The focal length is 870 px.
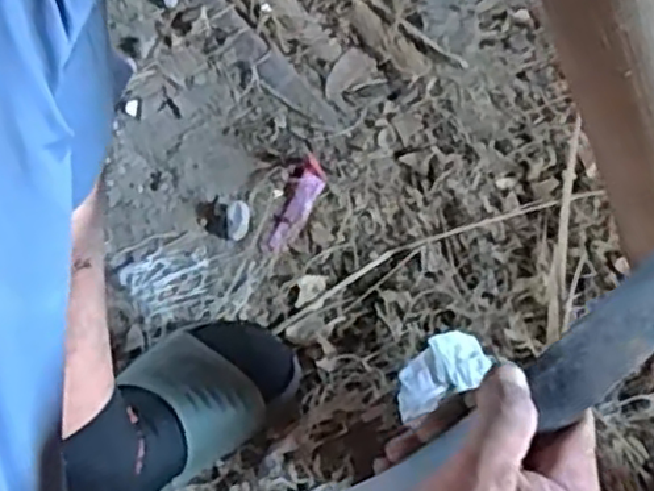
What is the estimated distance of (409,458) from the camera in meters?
0.405

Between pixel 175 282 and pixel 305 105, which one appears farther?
pixel 305 105

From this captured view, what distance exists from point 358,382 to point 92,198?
1.165 ft

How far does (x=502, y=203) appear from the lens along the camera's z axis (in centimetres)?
89.7

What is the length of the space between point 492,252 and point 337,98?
0.829 feet

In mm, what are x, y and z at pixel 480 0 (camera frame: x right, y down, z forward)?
(184, -292, 1007)

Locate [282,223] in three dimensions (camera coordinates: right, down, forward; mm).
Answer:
(-45, -24, 889)

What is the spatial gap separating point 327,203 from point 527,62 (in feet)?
0.950

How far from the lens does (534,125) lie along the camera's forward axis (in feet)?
3.066

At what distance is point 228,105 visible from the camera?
96.1 cm

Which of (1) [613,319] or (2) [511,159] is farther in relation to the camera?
(2) [511,159]

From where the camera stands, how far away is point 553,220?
88.0 centimetres

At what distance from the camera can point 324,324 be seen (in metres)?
0.838

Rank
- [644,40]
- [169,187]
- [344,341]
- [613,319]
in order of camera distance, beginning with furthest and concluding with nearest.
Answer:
1. [169,187]
2. [344,341]
3. [613,319]
4. [644,40]

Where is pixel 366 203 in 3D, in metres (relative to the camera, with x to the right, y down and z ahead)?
(0.042, -0.045, 0.901)

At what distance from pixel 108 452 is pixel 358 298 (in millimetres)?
293

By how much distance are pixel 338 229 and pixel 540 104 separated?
27.1 cm

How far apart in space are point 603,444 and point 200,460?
34.6 cm

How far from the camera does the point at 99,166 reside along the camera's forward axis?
516 mm

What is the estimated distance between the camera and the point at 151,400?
2.343ft

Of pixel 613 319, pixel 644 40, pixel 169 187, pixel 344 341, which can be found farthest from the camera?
pixel 169 187

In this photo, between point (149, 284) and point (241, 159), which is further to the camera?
point (241, 159)

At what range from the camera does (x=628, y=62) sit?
357 millimetres
